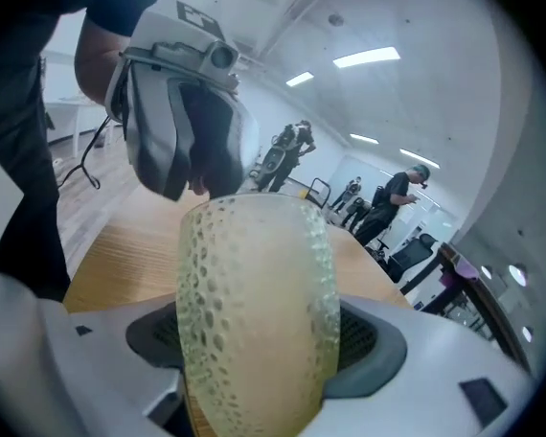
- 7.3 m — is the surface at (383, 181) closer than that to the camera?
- Yes.
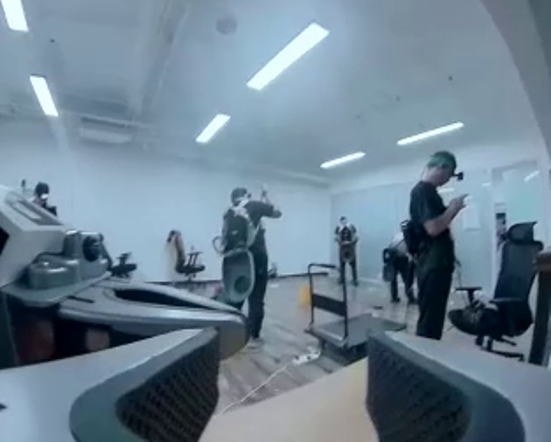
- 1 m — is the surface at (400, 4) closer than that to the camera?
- No.
